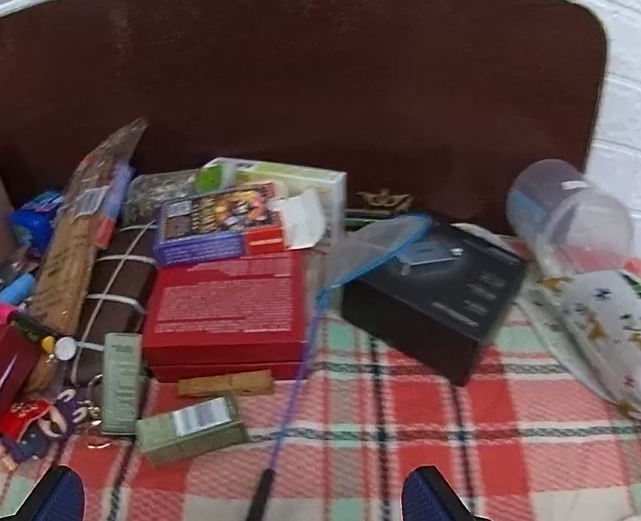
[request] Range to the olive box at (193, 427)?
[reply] 23.5 centimeters.
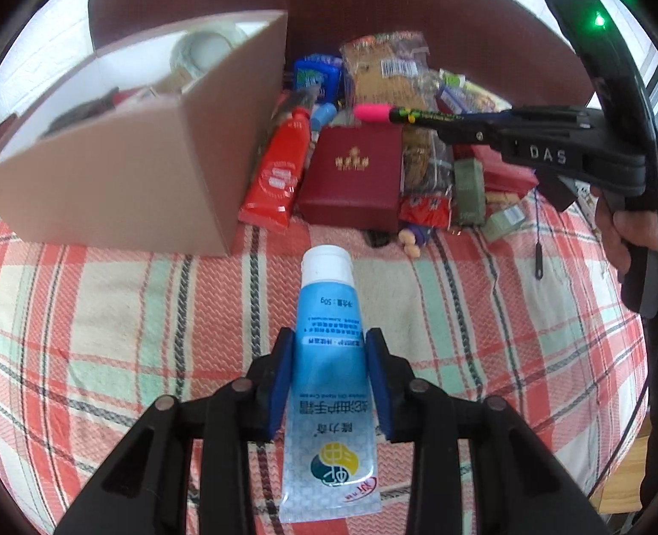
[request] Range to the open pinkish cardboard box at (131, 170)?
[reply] 9.2 centimeters.
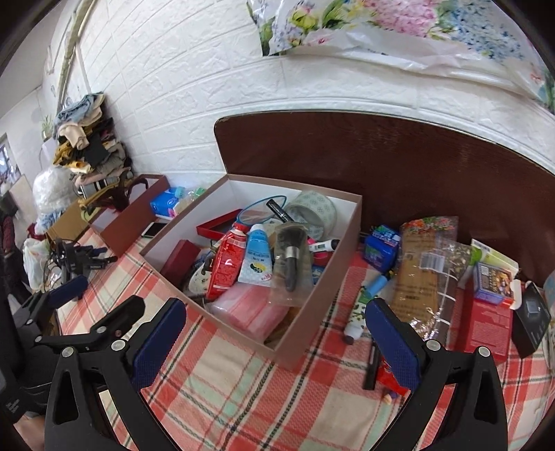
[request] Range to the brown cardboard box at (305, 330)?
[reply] 23.5 centimeters.
